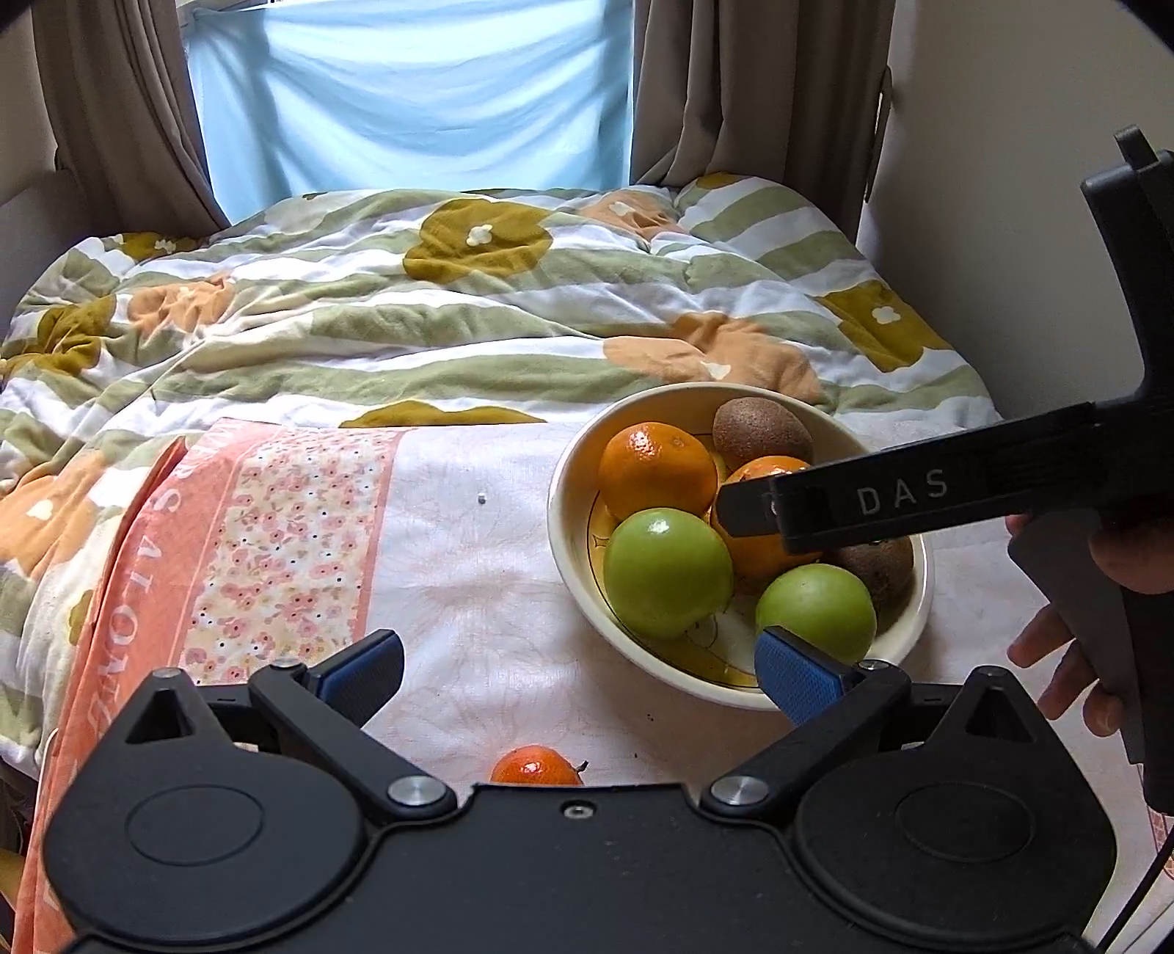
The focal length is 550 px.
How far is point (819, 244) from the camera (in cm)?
88.3
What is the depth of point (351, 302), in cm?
78.0
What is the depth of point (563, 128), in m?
1.169
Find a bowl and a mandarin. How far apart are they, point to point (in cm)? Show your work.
Bowl: at (711, 660), depth ≈ 23.6 cm
Mandarin: at (654, 465), depth ≈ 25.3 cm
Difference across the image ≈ 9.2 cm
Depth difference = 25.3 − 23.6 = 1.7 cm
Total distance = √(difference across the image² + depth difference²) = √(9.2² + 1.7²) = 9.4 cm
